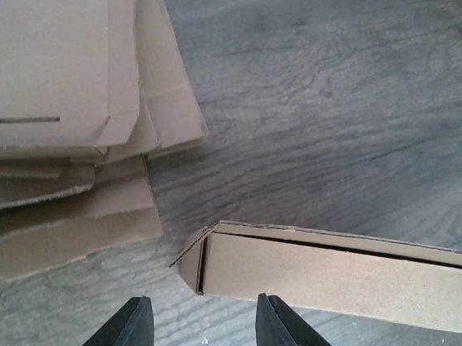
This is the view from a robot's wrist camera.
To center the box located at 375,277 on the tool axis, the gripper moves 7.7 cm to the right and 2.1 cm down.
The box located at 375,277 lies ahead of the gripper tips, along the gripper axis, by 4.3 cm.
